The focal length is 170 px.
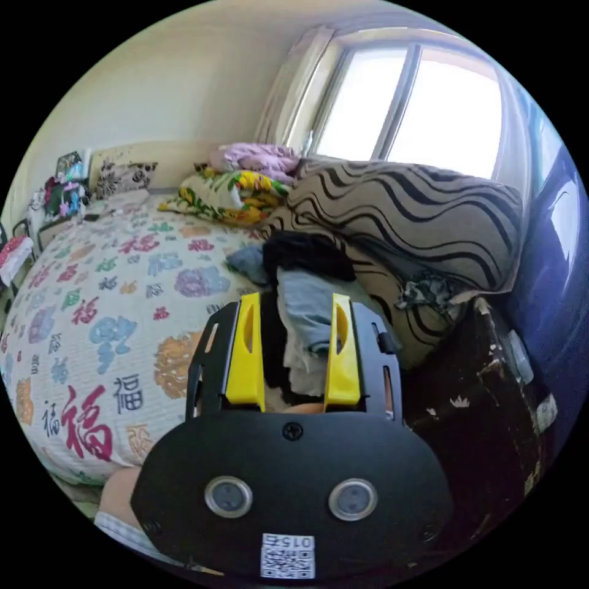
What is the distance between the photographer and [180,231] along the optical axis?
77.1cm

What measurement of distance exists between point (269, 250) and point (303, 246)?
0.107m

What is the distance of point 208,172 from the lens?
100.4cm

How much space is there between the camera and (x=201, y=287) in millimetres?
514

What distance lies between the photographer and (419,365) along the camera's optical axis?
0.413 metres

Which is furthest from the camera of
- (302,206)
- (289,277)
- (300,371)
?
(302,206)

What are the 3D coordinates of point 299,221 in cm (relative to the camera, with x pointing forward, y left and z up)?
(78.4, -1.0, 36.6)

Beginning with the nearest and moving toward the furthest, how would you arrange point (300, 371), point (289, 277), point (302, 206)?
point (300, 371), point (289, 277), point (302, 206)

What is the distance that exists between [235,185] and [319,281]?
2.455 ft

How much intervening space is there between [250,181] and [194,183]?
1.675 ft

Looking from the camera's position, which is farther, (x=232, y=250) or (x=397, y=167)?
(x=232, y=250)

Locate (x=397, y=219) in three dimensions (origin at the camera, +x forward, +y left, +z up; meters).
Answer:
(0.438, -0.297, 0.234)

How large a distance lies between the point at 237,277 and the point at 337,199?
490 millimetres

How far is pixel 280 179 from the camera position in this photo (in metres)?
0.969

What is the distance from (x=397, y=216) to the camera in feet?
1.427

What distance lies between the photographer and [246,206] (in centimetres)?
91.6

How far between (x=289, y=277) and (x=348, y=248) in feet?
0.972

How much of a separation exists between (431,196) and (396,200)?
0.110m

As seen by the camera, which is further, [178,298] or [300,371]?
[178,298]

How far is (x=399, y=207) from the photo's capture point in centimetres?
42.7

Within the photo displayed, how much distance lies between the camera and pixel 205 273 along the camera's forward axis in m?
0.576

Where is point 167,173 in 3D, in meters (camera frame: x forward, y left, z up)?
(1.246, 1.387, 1.325)

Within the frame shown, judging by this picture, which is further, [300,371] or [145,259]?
[145,259]
